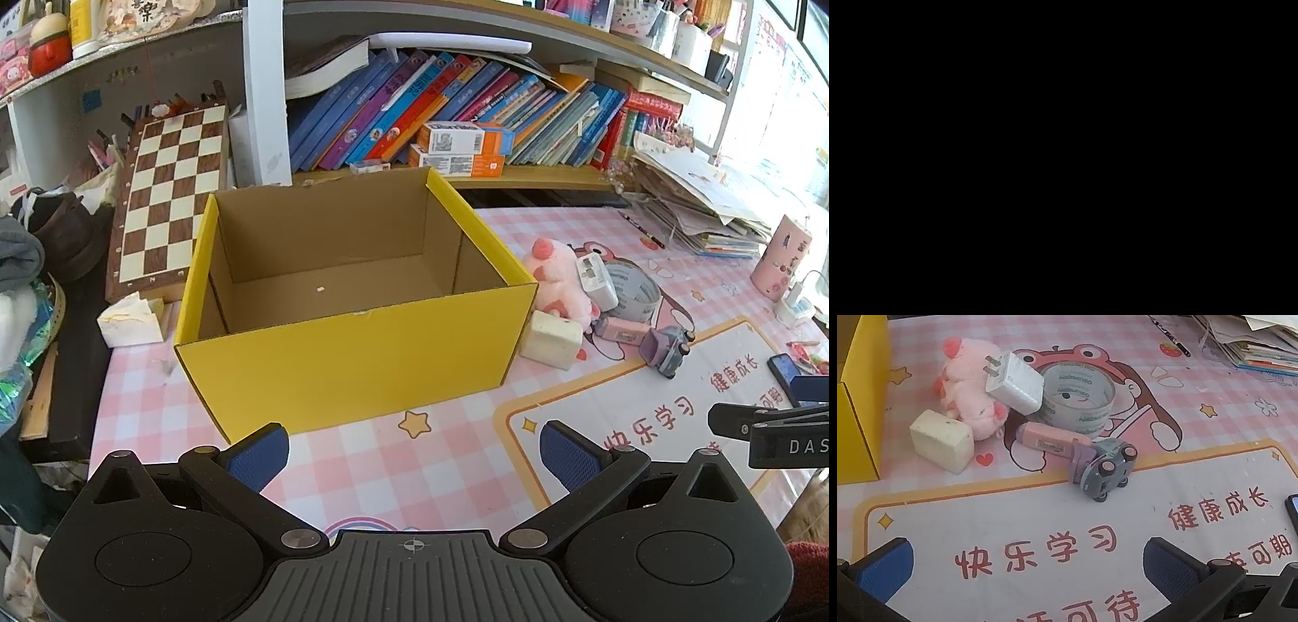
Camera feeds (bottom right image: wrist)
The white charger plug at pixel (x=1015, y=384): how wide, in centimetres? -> Roughly 6.3cm
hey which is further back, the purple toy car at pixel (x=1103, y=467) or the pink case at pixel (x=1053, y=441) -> The pink case
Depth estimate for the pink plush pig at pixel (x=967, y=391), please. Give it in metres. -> Roughly 0.323m
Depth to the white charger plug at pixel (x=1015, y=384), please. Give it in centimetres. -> Roughly 31.8cm
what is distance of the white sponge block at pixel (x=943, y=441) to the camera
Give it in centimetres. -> Roughly 30.3cm
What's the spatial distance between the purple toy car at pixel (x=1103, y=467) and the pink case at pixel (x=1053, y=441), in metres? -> Roughly 0.066m
